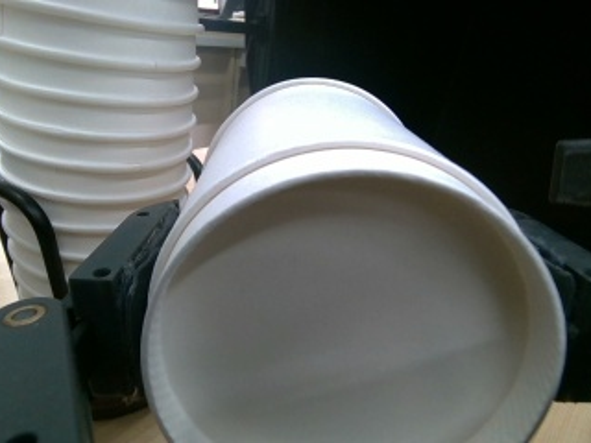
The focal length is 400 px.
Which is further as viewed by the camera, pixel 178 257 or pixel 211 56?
pixel 211 56

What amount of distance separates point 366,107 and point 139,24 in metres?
0.10

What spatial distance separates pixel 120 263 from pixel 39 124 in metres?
0.11

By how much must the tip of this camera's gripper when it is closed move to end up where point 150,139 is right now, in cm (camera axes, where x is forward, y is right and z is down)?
(5.1, -6.6, -4.2)

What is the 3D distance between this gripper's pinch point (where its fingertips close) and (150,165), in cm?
9.4

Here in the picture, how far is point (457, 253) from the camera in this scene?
0.218 feet

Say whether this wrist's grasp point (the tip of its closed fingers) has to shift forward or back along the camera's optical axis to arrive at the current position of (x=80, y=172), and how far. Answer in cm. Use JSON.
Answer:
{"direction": "forward", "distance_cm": 4.4}

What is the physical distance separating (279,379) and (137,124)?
4.98 inches

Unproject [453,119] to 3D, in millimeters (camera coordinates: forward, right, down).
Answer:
(1090, 424, -276)

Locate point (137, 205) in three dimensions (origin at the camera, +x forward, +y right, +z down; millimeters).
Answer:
(177, -71, -7)

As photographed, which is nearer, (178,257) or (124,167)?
(178,257)

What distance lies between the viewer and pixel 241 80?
201.9 cm

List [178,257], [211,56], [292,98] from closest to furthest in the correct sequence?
[178,257]
[292,98]
[211,56]

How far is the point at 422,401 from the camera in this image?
0.241 feet

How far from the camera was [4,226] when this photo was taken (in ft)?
0.60

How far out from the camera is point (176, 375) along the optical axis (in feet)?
0.23

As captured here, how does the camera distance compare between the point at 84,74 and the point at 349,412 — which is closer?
the point at 349,412

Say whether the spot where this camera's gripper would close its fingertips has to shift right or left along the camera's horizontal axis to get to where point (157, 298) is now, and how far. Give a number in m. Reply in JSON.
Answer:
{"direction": "left", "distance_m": 0.028}

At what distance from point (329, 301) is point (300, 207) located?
0.02 m

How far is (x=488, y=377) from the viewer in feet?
0.24

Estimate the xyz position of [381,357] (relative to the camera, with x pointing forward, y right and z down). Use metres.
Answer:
(0.071, 0.015, 0.024)

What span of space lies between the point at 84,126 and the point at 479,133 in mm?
997

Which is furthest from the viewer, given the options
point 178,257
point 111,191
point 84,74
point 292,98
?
point 111,191

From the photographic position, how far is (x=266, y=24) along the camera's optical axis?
1.52m

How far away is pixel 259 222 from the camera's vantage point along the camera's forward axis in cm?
6.4

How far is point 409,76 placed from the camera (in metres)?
1.19
